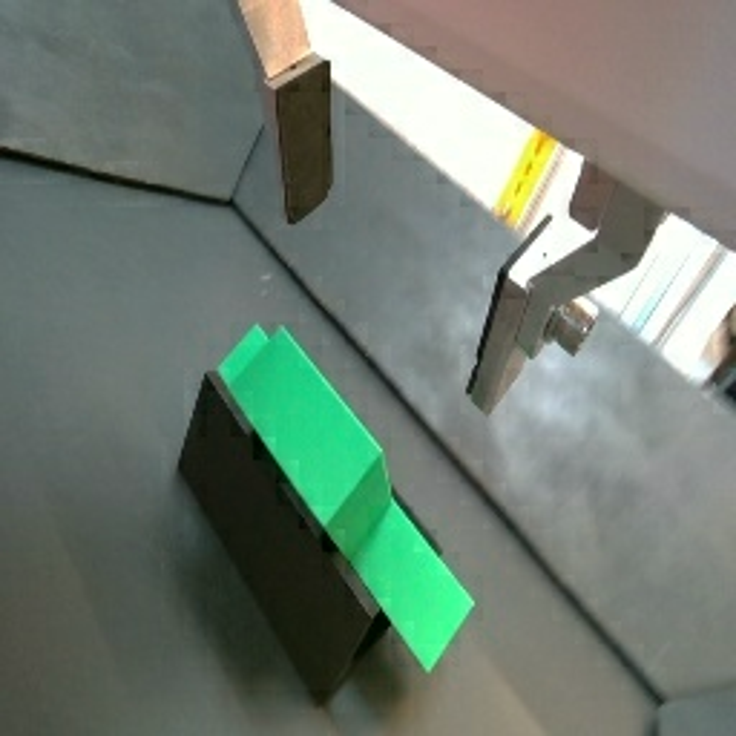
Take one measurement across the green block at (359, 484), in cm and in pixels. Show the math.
Real size ≈ 2.9 cm
Endpoints: (317, 515), (383, 468)
Apparent size = √((383 − 317)² + (515 − 468)²) = 81 px
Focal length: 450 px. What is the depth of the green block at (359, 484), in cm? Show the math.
Distance from the camera = focal length × real size / apparent size = 450 × 2.9 / 81 = 16.1 cm
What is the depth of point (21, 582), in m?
0.168
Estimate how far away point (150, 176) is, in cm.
44.9
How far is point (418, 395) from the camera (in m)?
0.426
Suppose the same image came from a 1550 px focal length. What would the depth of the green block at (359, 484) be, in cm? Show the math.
Distance from the camera = focal length × real size / apparent size = 1550 × 2.9 / 81 = 55.5 cm
